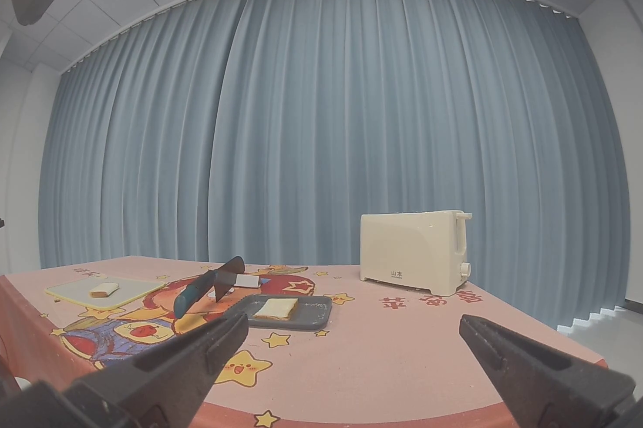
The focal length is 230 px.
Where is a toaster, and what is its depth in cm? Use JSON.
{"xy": [406, 249], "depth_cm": 44.7}
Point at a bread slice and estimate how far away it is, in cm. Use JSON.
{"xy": [275, 309], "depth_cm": 32.5}
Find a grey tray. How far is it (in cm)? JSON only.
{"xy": [310, 316], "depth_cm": 32.2}
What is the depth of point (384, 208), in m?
1.207
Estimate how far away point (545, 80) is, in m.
1.231
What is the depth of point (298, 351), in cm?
23.2
